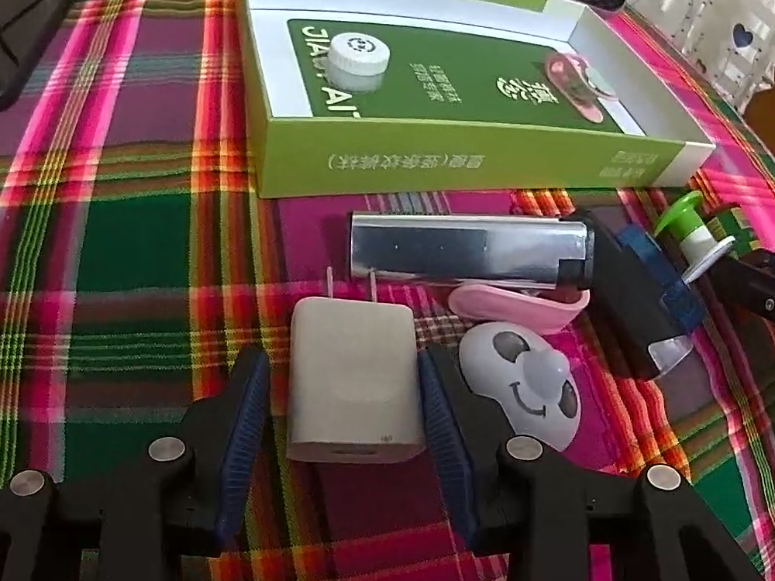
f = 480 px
1. check: width of the white charger < 1.8 centimeters?
No.
2. Estimate depth: the plaid cloth. In cm, please. Reply in plain English.
Roughly 13 centimeters.
3. what depth is the white charger at
In cm, please. Reply in plain English.
About 11 centimeters.
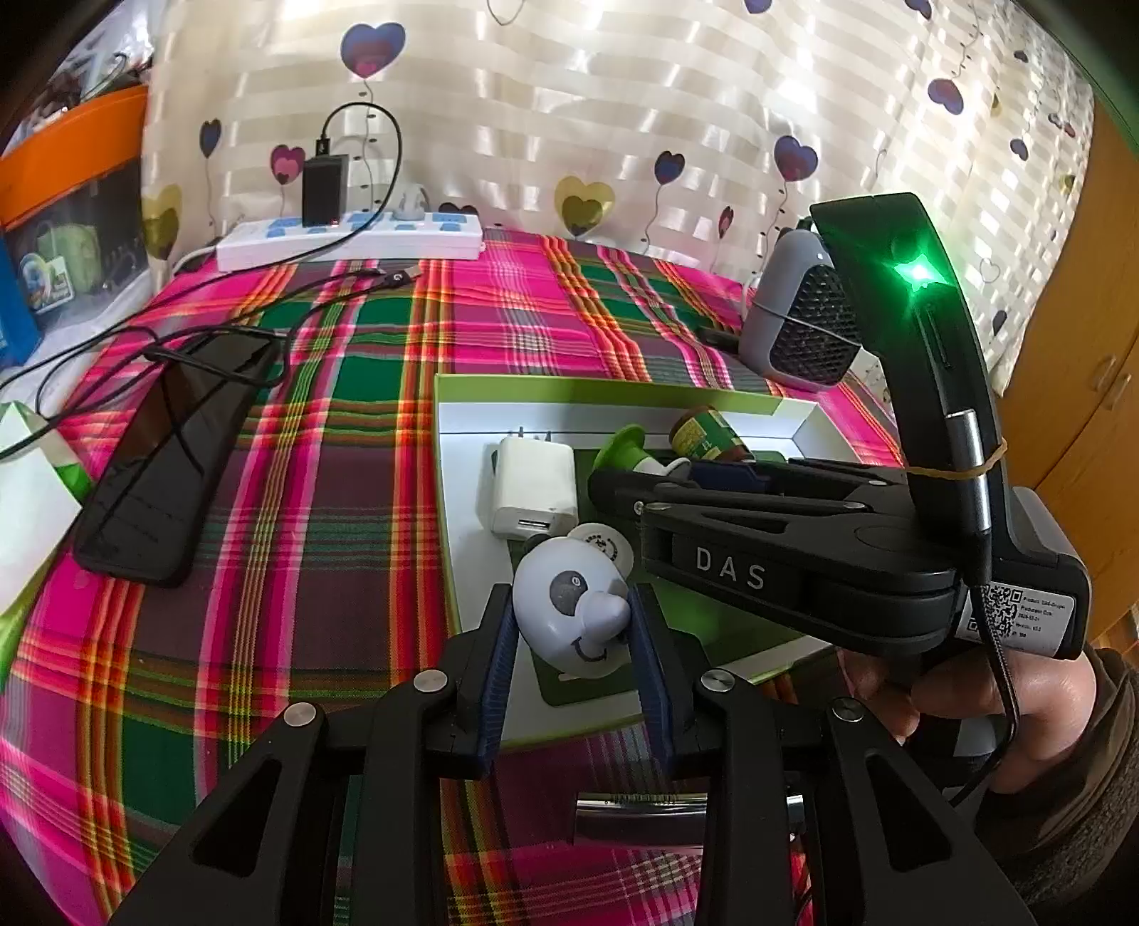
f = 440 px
4. check: width of the white charger plug < 8 centimeters?
Yes.
5. Estimate depth: the white charger plug. In cm, please. Reply in plain English.
Roughly 17 centimeters.
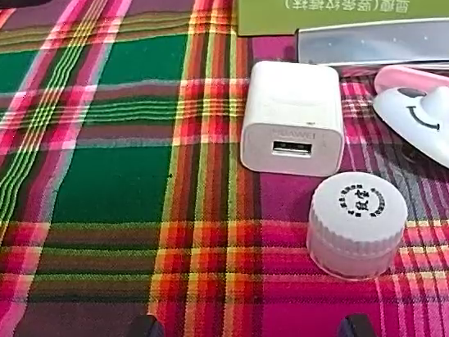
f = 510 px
6. Estimate depth: the white charger. In cm, please. Reply in plain English.
Roughly 16 centimeters.
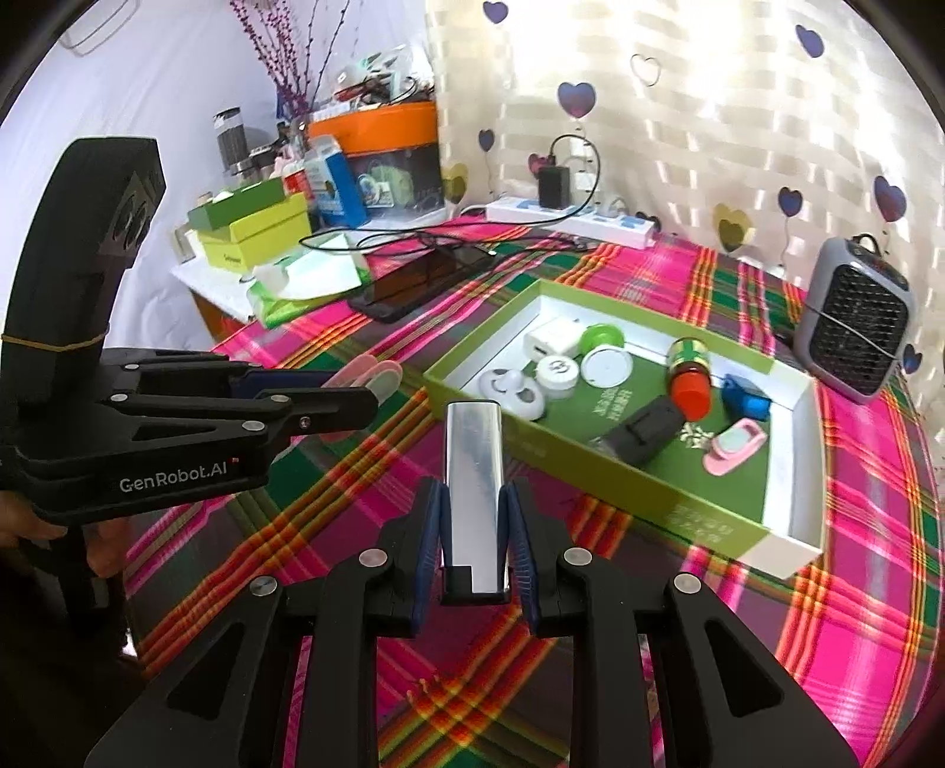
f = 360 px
7. Estimate depth: the silver bar. In cm, please. Reply in plain English.
Roughly 10 centimeters.
